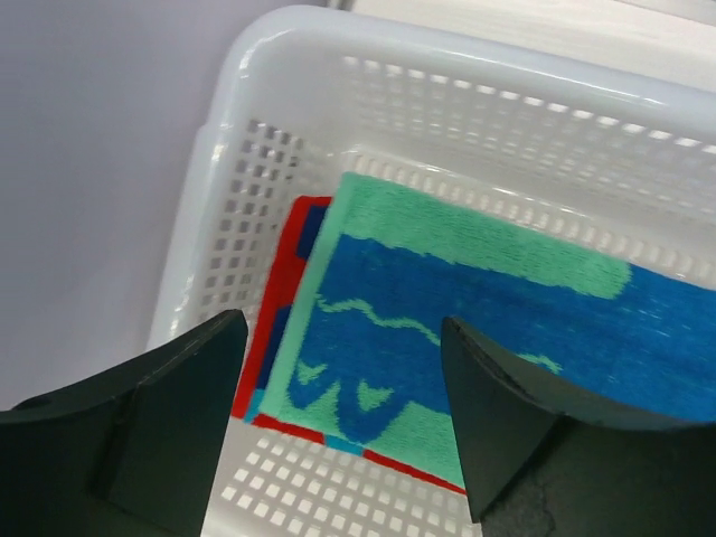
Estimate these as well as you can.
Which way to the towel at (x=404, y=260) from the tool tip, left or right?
right
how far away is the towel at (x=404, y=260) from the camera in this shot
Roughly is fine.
22 centimeters
